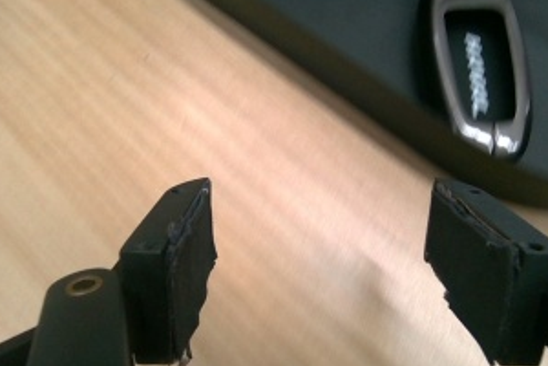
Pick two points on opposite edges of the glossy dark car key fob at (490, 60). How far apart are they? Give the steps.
True size ≈ 3.8 cm
Edges: (434, 71), (524, 54)
Apparent size = sqrt((524 - 434)^2 + (71 - 54)^2) = 92 px
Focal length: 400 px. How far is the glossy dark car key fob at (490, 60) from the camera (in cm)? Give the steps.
Depth = focal length * true size / apparent size = 400 * 3.8 / 92 = 16.5 cm
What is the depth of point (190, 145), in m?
0.17
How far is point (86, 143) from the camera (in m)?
0.17
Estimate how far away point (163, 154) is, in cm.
17.0
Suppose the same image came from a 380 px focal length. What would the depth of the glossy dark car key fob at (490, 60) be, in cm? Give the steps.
Depth = focal length * true size / apparent size = 380 * 3.8 / 92 = 15.7 cm
